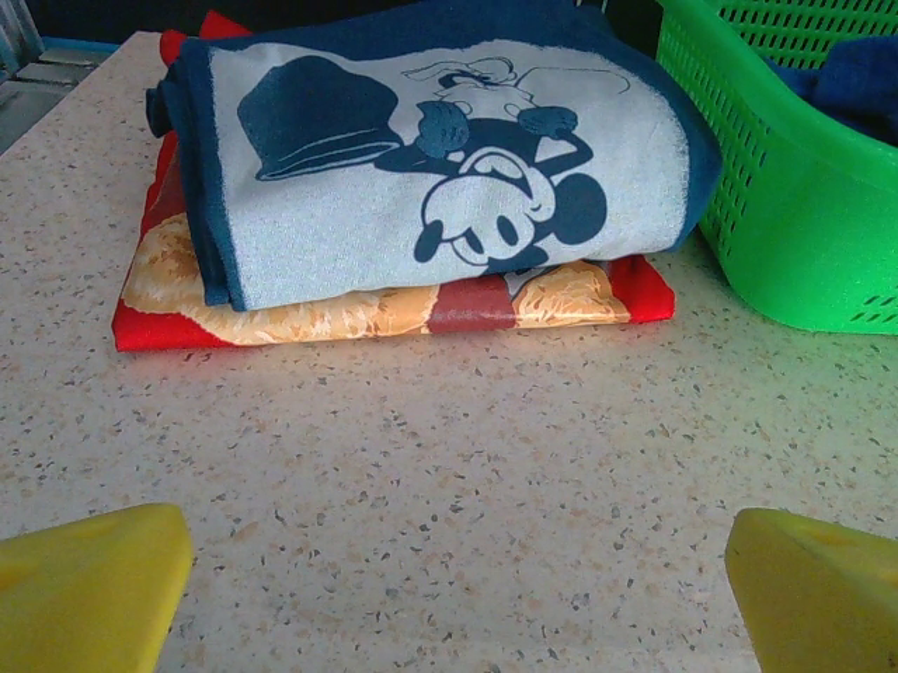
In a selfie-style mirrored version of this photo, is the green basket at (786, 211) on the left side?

Yes.

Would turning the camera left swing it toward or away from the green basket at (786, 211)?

Away from.

